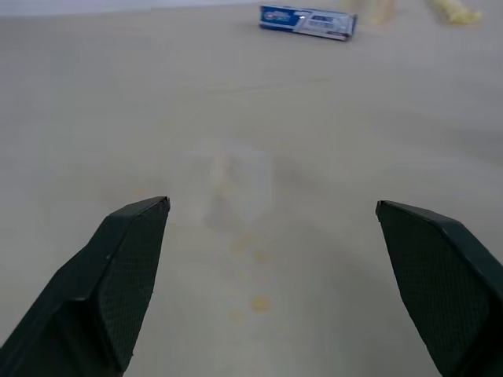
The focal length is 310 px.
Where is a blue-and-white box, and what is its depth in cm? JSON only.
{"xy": [308, 21], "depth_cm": 41.9}
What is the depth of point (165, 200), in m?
0.100
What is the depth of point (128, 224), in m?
0.069
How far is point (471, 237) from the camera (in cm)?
6.9
